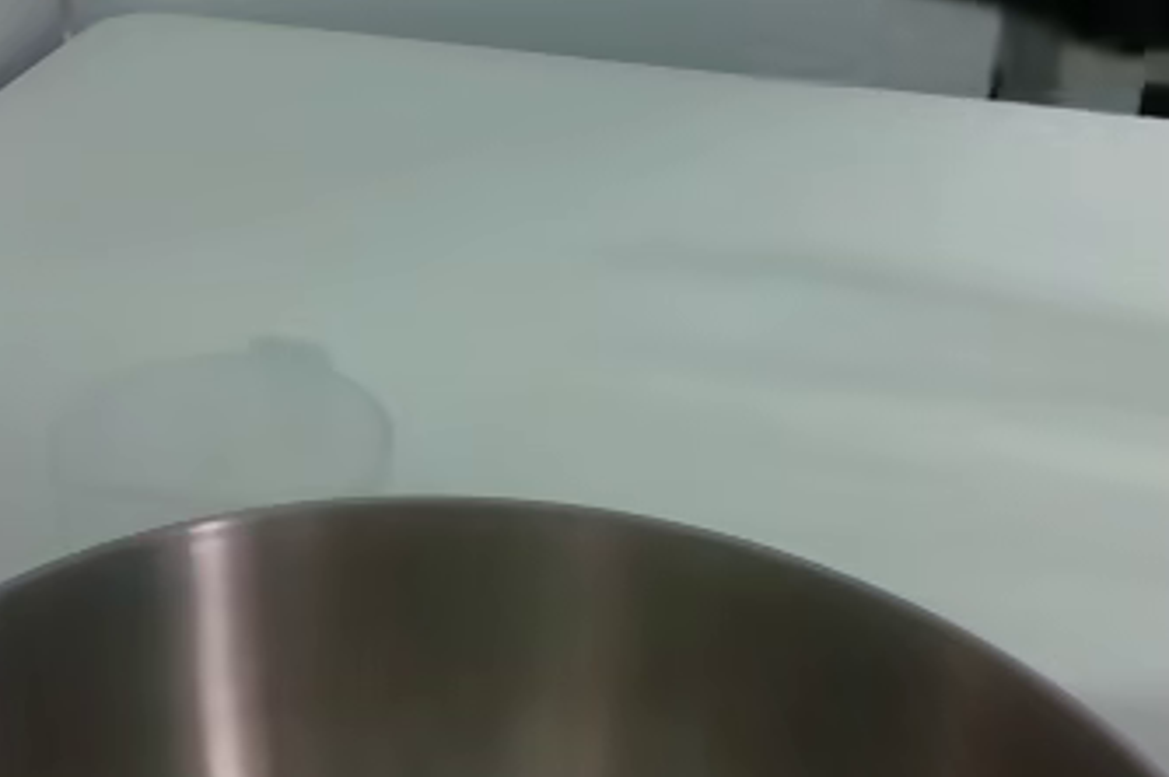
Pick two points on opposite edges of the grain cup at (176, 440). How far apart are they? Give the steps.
Physical span ≈ 9.5 cm
Edges: (51, 464), (378, 404)
Apparent span = sqrt((378 - 51)^2 + (464 - 404)^2) = 332 px
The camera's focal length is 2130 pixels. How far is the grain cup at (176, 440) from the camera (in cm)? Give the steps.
Depth = focal length * physical span / apparent span = 2130 * 9.5 / 332 = 60.9 cm
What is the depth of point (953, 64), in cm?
87.4
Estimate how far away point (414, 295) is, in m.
0.669
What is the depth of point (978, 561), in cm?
53.0
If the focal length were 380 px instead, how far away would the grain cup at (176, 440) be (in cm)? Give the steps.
Depth = focal length * physical span / apparent span = 380 * 9.5 / 332 = 10.9 cm
